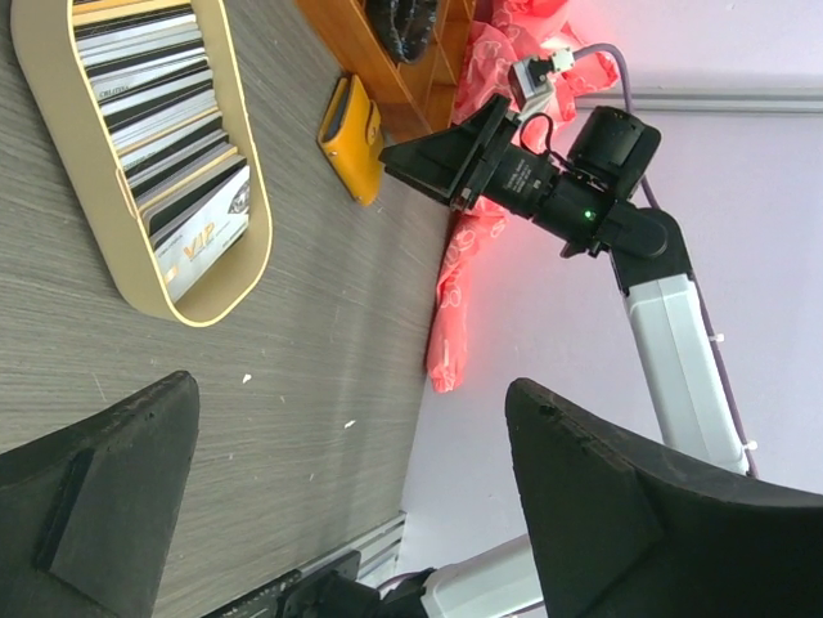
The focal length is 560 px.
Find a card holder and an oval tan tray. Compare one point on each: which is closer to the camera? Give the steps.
Card holder: pixel (349, 135), depth ≈ 49.0 cm
Oval tan tray: pixel (43, 28), depth ≈ 21.8 cm
Depths: 21.8 < 49.0
Closer to the camera: oval tan tray
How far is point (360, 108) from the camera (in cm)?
50.2
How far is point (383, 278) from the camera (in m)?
0.665
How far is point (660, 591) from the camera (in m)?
0.072
